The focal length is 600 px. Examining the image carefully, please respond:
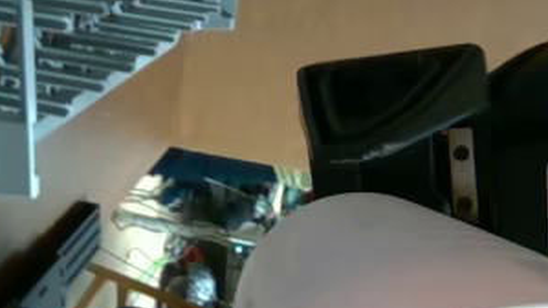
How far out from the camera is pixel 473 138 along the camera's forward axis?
225 mm

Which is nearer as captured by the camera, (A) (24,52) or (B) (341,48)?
(A) (24,52)

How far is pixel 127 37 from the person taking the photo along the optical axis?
531mm

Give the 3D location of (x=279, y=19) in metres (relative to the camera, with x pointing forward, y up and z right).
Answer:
(0.921, 0.202, 0.005)

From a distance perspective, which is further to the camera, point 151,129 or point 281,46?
point 281,46

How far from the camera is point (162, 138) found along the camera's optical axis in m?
0.90

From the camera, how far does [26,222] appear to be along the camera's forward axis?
20.37 inches

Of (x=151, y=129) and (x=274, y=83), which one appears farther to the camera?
(x=274, y=83)

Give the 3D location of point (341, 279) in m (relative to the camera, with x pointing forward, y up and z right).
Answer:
(0.082, -0.017, 0.009)

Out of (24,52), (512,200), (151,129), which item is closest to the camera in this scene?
(512,200)

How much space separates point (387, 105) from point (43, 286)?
43.4 centimetres

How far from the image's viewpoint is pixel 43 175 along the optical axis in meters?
0.54

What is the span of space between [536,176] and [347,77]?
3.23 inches

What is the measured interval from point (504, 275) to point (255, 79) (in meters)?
0.89

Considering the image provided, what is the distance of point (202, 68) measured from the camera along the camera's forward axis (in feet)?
3.14

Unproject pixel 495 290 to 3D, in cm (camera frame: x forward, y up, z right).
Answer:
(6.7, -1.5, 2.4)

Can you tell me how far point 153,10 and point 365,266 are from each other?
57.6cm

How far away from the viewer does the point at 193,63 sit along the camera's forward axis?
3.138 ft

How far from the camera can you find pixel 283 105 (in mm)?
964

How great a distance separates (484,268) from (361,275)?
1.5 cm

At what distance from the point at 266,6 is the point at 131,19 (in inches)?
14.44

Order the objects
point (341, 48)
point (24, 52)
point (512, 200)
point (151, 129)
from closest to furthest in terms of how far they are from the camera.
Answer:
point (512, 200)
point (24, 52)
point (151, 129)
point (341, 48)

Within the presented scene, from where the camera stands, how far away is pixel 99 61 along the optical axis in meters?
0.46
